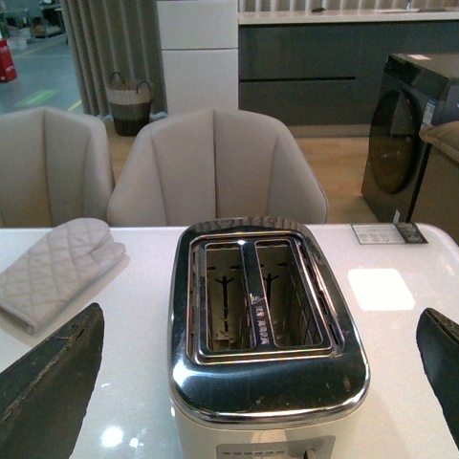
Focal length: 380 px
From fingertips to the toaster at (267, 378), what's the distance?
Answer:
About 0.195 m.
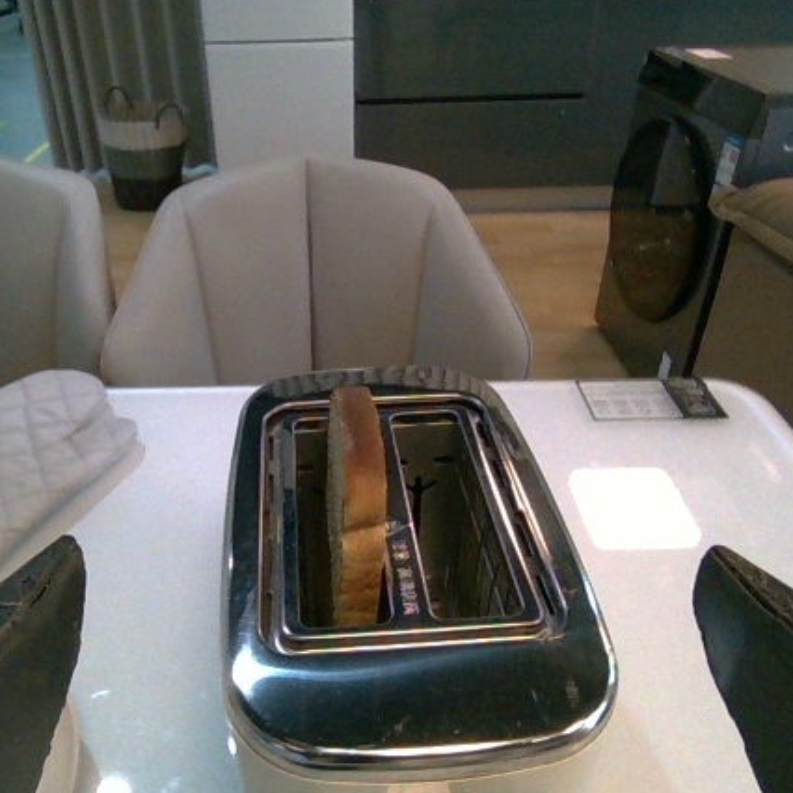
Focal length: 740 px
From fingertips to the silver perforated metal toaster at (412, 689), what's the distance?
Answer:
About 0.194 m.
